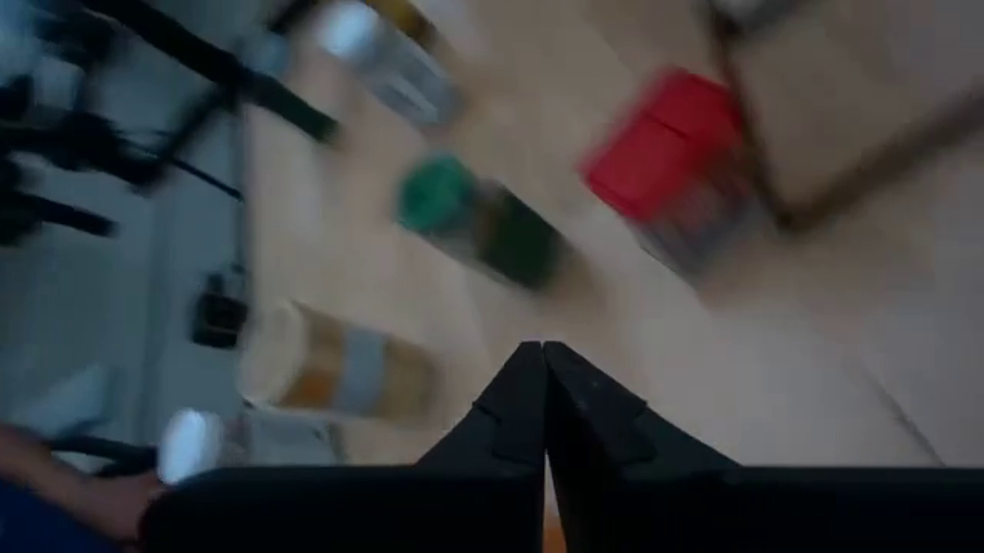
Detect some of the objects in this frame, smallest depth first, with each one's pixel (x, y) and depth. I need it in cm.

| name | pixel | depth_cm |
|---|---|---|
| red-lidded container | [672, 168] | 20.3 |
| dark metal frame | [964, 117] | 22.0 |
| green-capped spice jar | [478, 223] | 25.2 |
| dark metal frame | [228, 76] | 73.6 |

